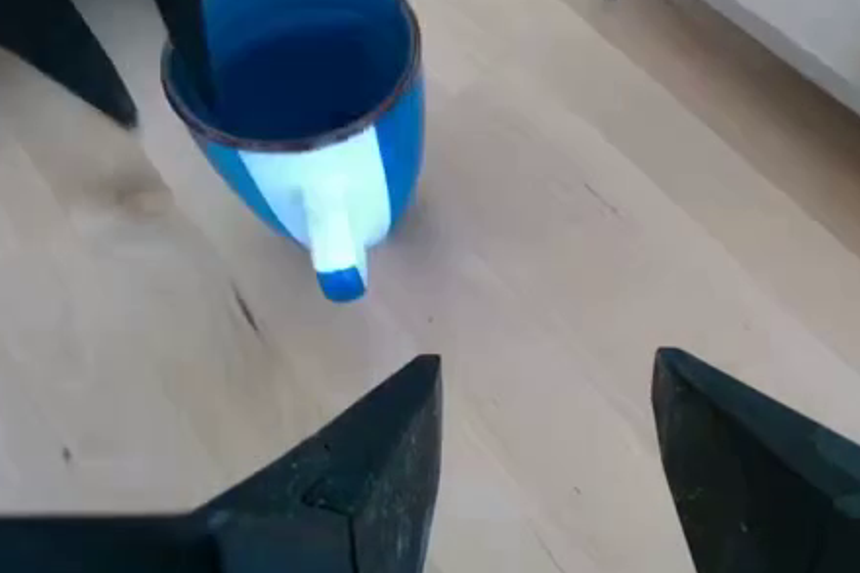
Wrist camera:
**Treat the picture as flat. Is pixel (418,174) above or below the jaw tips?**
Above

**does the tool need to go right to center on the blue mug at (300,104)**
Nope

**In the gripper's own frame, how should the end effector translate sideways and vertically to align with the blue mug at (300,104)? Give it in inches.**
3.5 in to the left, 1.2 in up

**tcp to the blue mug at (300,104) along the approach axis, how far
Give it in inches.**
About 7.0 in

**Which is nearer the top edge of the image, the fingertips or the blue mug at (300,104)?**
The blue mug at (300,104)

